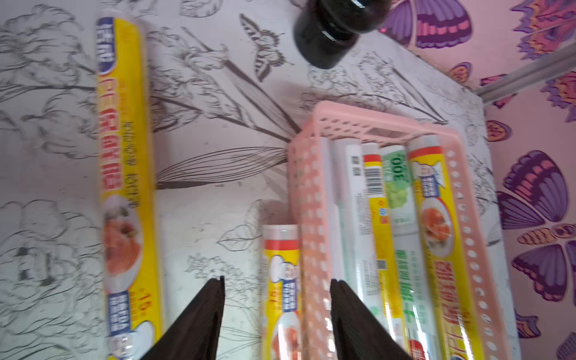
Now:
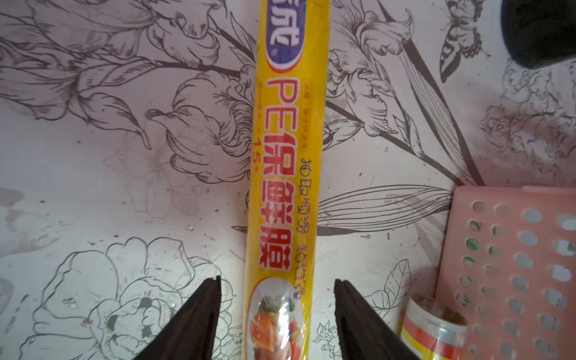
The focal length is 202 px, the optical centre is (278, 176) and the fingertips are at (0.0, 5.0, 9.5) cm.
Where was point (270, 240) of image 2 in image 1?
[105, 172]
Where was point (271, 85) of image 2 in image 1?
[99, 84]
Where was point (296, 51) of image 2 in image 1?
[112, 64]
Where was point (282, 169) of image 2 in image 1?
[109, 127]
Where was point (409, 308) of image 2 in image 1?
[263, 230]
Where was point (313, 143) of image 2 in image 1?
[132, 112]
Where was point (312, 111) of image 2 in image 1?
[128, 94]
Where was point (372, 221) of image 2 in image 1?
[222, 174]
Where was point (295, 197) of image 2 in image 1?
[121, 143]
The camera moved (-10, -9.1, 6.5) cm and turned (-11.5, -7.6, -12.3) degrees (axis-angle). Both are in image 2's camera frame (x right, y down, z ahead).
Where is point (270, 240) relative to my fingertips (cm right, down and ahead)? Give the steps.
Same point in image 1: (105, 172)
Lens distortion: small
Without the rotation = (105, 172) rotated by (11.5, 7.6, 12.3) degrees = (150, 101)
Disparity in y = 101 - 240 = -139 px
Pixels from centre = 101 - 176 = -75 px
Depth = (focal length * move down - pixels from centre * move ahead) / disparity = (202 * (-9.1) - (-75) * 6.5) / (-139) = (-1838.2 - (-487.5)) / (-139) = -1350.7 / (-139) = 9.7 cm
Right of the camera ≈ -0.4 cm
Down from the camera ≈ 2.9 cm
Offset = (right, down, depth) - fingertips = (-0.4, 2.9, 9.7) - (0.0, 5.0, 9.5) = (-0.4, -2.1, 0.2) cm
Between the fingers? no
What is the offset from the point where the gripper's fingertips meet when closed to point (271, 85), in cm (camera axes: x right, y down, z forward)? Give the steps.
Same point in image 1: (99, 84)
Lens distortion: small
Without the rotation = (99, 84) rotated by (11.5, 7.6, 12.3) degrees = (150, 6)
Disparity in x = 150 - 271 = -121 px
Pixels from centre = 150 - 278 = -128 px
Depth = (focal length * move right - pixels from centre * move ahead) / disparity = (202 * (-10) - (-128) * 6.5) / (-121) = (-2020 - (-832)) / (-121) = -1188 / (-121) = 9.8 cm
Right of the camera ≈ -0.3 cm
Down from the camera ≈ -4.2 cm
Offset = (right, down, depth) - fingertips = (-0.3, -4.2, 9.8) - (0.0, 5.0, 9.5) = (-0.3, -9.2, 0.3) cm
Between the fingers? no
